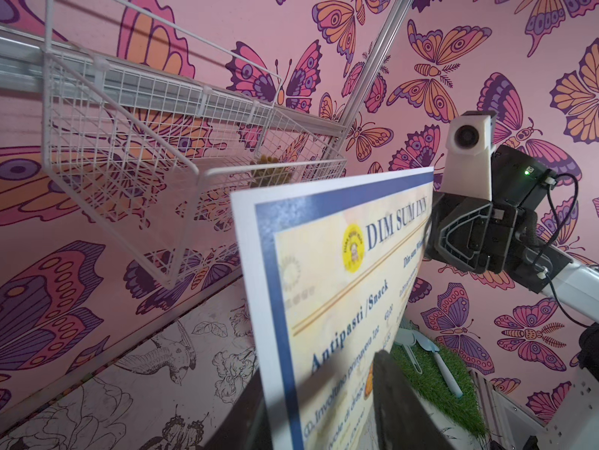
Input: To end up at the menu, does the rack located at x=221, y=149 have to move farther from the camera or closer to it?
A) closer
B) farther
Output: A)
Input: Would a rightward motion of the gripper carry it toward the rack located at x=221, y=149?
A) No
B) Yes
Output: A)
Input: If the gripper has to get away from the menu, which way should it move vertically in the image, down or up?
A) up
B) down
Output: B)
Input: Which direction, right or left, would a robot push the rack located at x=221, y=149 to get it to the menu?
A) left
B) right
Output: B)
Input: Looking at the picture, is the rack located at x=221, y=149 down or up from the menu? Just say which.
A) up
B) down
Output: A)
